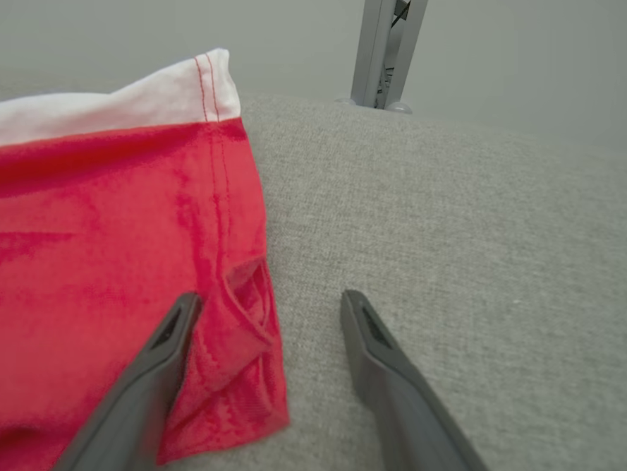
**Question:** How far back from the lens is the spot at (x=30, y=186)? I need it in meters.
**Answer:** 0.123 m

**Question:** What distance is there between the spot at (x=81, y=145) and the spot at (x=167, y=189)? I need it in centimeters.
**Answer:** 4.0 cm

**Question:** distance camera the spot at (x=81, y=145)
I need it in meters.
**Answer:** 0.131 m

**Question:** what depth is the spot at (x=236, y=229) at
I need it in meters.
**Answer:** 0.115 m

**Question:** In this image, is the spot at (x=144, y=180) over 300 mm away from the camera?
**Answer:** no

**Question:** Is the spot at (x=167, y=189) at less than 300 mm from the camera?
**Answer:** yes

